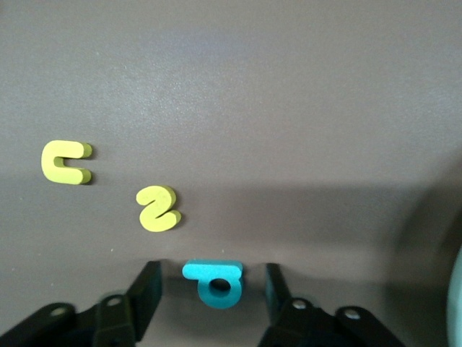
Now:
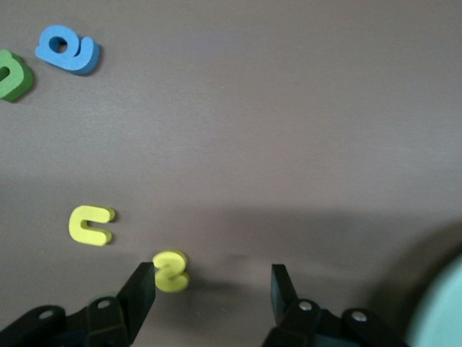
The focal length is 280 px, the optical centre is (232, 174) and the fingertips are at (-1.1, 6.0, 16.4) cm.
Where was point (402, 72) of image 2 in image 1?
out of view
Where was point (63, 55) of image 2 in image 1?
out of view
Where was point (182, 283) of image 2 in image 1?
[171, 221]
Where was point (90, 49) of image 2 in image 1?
out of view
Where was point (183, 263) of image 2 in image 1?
[172, 199]
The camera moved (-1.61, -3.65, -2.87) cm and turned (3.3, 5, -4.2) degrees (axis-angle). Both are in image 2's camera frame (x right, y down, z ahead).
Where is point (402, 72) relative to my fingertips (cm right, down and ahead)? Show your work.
Same point in image 1: out of view, so can't triangulate
Estimated depth ≈ 17.8 cm
Right of the camera = (x − centre x) × depth / focal length = (402 − 232) × 17.8 / 280 = 10.8 cm
Down from the camera = (y − centre y) × depth / focal length = (72 − 174) × 17.8 / 280 = -6.5 cm
From the fingertips = (right, down, depth) − fingertips = (10.8, -6.5, 17.8) − (-1.1, 6.0, 16.4) = (11.9, -12.5, 1.4) cm
Between the fingers? no
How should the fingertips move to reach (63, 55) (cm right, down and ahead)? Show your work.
Same point in image 1: out of view, so can't triangulate
Estimated depth ≈ 16.8 cm
Right of the camera ≈ -10.3 cm
Down from the camera ≈ -7.2 cm
From the fingertips = (right, down, depth) − fingertips = (-10.3, -7.2, 16.8) − (-1.1, 6.0, 16.4) = (-9.2, -13.2, 0.4) cm
Between the fingers? no
